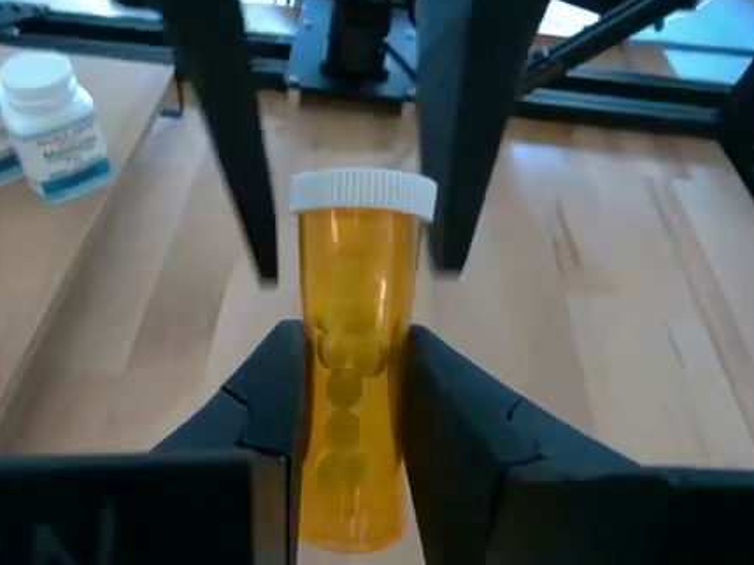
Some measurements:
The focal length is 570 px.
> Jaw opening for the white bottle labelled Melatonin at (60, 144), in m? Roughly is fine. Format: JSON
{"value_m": 0.05}
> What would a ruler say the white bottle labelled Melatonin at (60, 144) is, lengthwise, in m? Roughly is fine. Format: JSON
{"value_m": 0.09}
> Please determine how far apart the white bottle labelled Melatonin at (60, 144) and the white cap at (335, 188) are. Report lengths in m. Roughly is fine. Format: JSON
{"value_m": 0.29}
